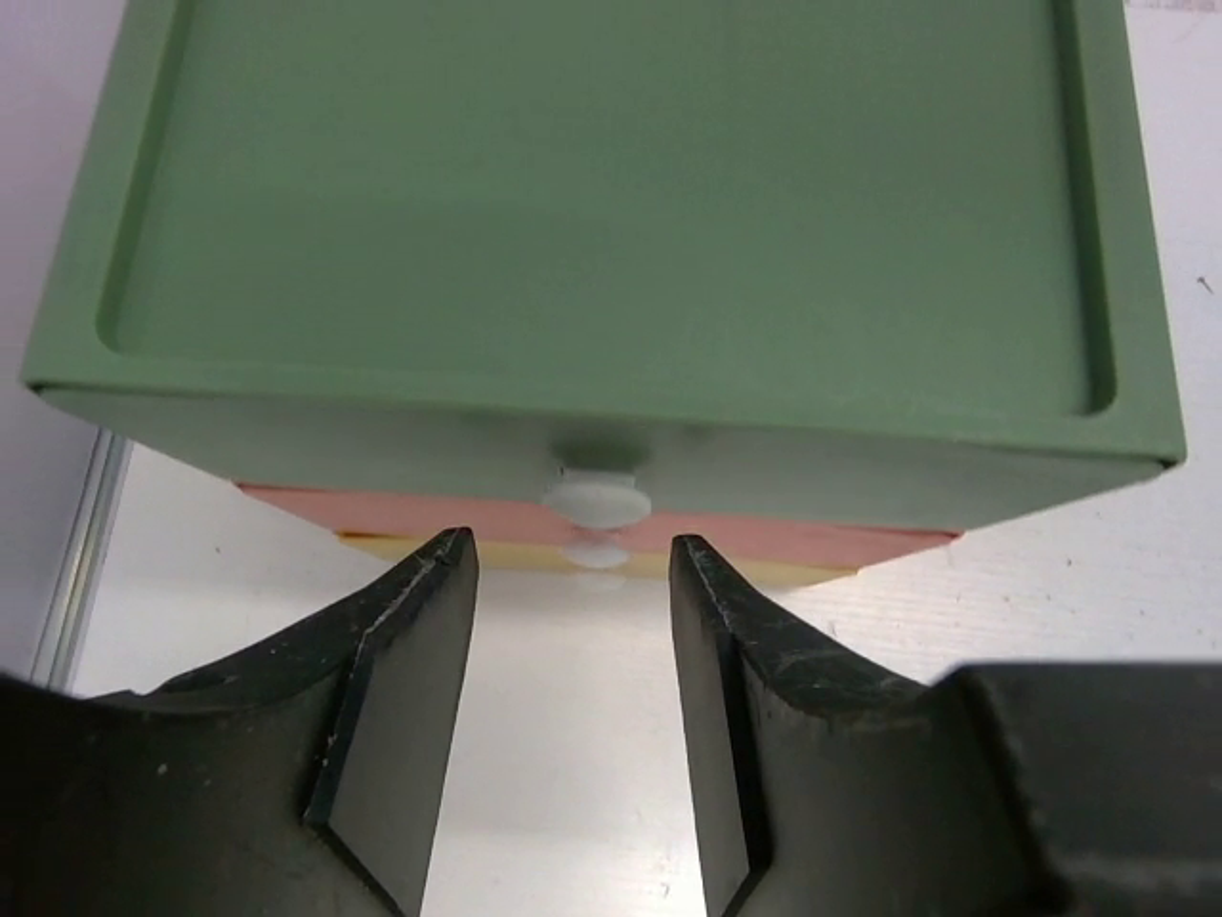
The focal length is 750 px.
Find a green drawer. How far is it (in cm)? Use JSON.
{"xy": [613, 190], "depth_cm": 12.6}
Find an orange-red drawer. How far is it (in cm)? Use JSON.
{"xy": [766, 522], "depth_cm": 18.8}
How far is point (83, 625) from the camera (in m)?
0.32
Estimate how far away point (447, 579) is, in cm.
12.8
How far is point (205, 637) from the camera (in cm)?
32.2
